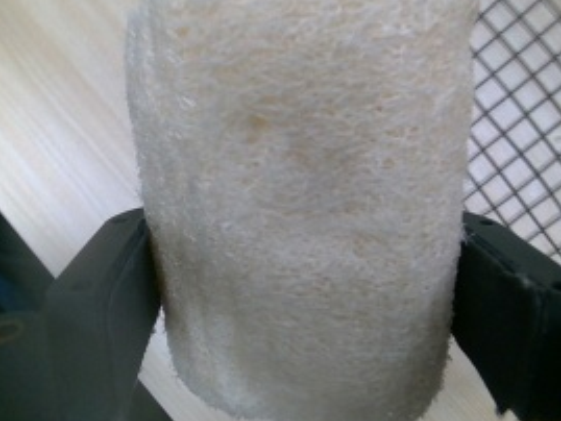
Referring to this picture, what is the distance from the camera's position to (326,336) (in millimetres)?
75

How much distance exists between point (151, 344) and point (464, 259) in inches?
9.74

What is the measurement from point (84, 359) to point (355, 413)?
47 millimetres

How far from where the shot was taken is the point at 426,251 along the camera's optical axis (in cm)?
7.2

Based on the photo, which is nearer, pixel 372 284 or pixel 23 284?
pixel 372 284

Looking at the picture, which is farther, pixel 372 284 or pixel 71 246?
pixel 71 246

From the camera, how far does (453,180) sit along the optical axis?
0.231ft

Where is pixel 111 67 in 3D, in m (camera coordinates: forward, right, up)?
(0.265, -0.101, 0.085)

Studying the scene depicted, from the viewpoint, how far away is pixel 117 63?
0.26 m

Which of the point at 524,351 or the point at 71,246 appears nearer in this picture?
the point at 524,351

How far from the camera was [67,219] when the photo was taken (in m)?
0.29

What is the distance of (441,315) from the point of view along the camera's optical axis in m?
0.08

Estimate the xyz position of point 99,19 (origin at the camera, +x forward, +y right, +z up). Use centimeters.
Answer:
(26.2, -10.8, 11.3)

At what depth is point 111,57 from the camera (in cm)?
26.4

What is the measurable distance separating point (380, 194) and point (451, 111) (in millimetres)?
15

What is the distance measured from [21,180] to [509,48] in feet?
0.97

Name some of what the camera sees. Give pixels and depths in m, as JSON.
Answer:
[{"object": "cream loofah sponge", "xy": [305, 188], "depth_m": 0.067}]

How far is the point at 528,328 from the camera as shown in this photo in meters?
0.07
